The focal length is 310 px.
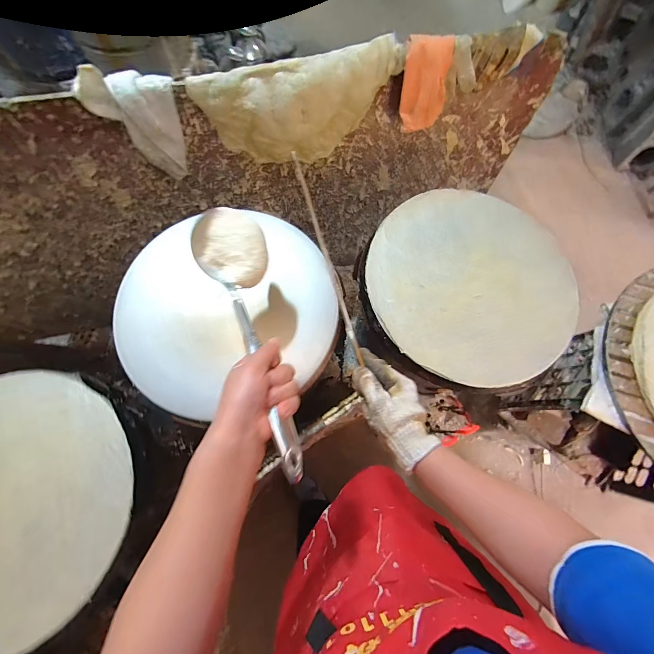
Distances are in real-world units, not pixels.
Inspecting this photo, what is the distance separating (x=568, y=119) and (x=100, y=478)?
2.80 m

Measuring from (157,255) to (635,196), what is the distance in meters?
2.54

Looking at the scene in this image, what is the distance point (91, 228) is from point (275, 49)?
6.051 feet

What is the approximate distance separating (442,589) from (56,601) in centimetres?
52.6

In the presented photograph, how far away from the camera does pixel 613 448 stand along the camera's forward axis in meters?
0.89

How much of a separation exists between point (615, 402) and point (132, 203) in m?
1.09

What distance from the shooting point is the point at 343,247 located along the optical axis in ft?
3.54

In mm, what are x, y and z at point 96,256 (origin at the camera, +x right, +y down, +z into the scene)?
(-644, -197, 882)

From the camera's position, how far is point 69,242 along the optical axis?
82.6 centimetres

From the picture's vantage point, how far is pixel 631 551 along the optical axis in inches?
11.13

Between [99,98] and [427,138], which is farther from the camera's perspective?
[427,138]

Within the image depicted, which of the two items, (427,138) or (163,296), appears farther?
(427,138)

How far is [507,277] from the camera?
57.9cm

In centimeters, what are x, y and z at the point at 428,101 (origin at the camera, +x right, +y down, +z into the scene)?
(19.7, -43.9, 61.3)

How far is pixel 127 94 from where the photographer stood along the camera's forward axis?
1.687 feet

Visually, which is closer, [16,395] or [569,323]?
[16,395]

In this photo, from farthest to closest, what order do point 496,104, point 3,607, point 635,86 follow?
point 635,86 > point 496,104 > point 3,607

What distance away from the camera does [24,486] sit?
18.68 inches

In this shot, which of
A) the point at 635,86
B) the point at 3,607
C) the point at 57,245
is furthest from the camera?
the point at 635,86

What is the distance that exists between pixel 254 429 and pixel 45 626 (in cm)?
47.2

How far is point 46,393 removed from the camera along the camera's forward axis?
1.654 ft

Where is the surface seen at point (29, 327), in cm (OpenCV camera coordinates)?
(-112.4, 0.1, 118.9)

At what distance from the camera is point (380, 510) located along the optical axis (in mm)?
575
